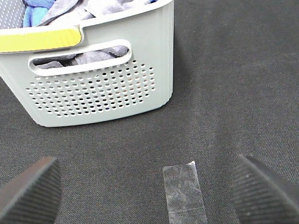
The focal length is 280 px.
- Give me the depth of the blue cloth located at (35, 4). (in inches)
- 20.7 in.
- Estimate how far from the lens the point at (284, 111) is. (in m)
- 0.436 m.
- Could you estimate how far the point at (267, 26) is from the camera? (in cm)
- 56.5 cm.
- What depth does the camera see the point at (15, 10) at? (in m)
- 0.489 m.
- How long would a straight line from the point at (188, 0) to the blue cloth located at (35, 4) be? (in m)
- 0.330 m.
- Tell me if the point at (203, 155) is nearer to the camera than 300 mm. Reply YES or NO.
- NO.
